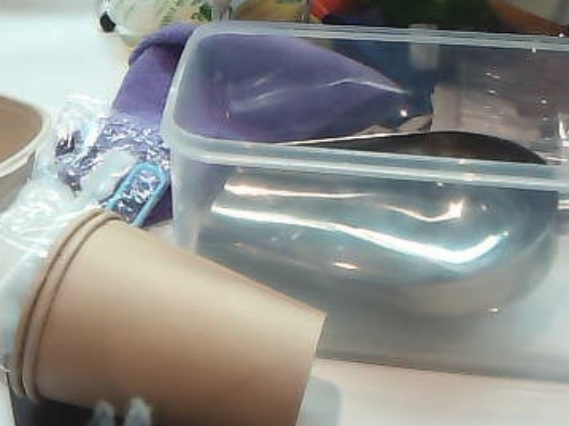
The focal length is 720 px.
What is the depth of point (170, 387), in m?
0.25
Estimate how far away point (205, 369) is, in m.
0.25
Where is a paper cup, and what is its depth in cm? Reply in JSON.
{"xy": [127, 315], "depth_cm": 24.8}
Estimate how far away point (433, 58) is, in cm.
38.9
